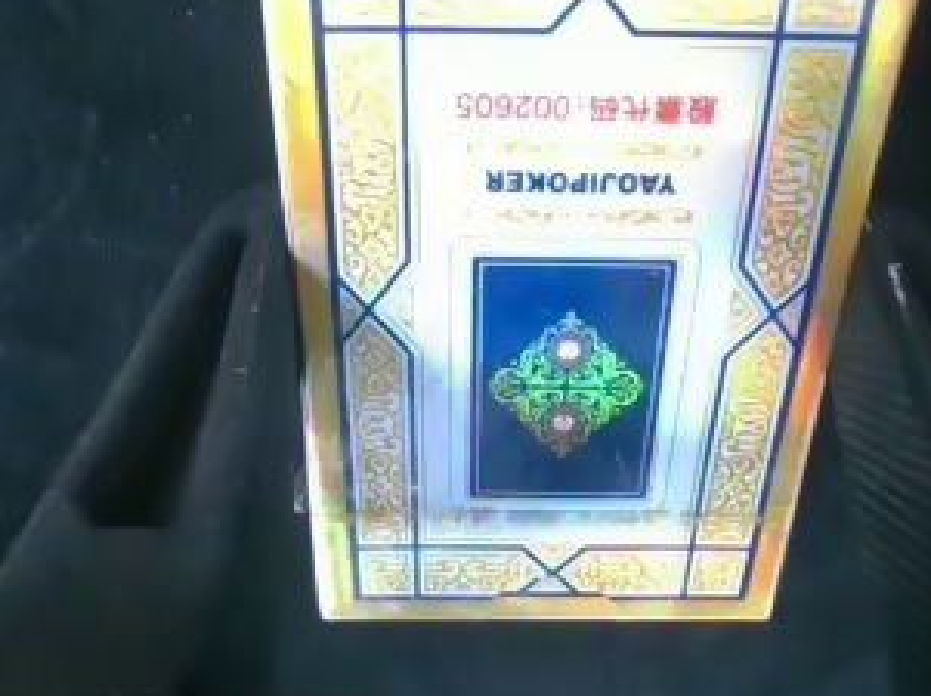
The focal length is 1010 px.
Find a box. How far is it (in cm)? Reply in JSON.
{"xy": [586, 32], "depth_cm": 10.2}
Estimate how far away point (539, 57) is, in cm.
10.3
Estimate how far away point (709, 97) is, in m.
0.10
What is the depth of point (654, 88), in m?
0.10
